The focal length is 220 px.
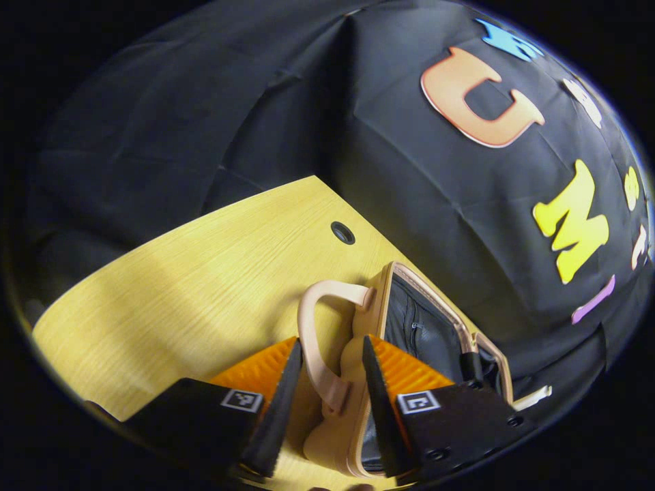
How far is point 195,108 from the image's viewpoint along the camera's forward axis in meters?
0.25

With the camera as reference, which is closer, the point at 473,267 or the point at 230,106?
the point at 230,106

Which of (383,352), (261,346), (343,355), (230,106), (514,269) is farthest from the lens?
(514,269)

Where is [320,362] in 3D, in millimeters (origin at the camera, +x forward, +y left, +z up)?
(123, 6, -87)

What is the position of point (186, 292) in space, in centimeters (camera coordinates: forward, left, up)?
(11.9, 9.4, -3.5)

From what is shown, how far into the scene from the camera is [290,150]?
427 millimetres

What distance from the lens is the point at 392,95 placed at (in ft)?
1.02

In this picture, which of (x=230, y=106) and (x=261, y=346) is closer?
(x=261, y=346)

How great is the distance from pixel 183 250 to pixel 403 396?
0.17 meters

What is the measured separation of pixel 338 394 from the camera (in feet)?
0.37

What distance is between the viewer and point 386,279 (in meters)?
0.20

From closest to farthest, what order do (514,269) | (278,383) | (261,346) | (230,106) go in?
1. (278,383)
2. (261,346)
3. (230,106)
4. (514,269)

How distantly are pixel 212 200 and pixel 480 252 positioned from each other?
2.173 feet

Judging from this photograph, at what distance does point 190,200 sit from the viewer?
413 mm

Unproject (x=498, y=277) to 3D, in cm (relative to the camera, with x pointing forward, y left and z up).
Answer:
(41.1, -42.5, -9.1)

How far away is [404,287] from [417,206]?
23.7 centimetres

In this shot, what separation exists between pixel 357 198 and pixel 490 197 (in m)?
0.29

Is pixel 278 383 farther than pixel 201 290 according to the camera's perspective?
No

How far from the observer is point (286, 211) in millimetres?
269

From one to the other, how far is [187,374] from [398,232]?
17.57 inches

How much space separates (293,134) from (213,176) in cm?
20.2

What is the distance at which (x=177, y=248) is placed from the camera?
0.437ft

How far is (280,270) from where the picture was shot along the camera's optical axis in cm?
19.6
